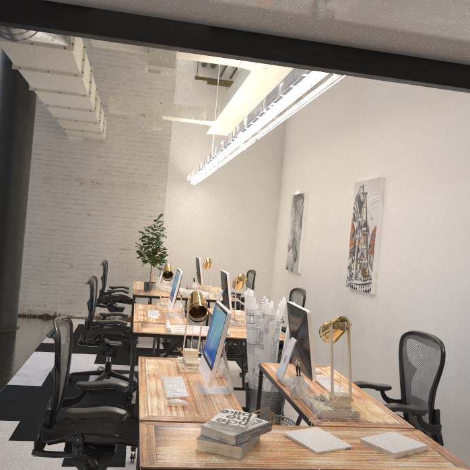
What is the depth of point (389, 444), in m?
2.68
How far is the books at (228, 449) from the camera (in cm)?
253.6
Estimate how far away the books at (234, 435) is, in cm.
254.3
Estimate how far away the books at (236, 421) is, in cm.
254.9
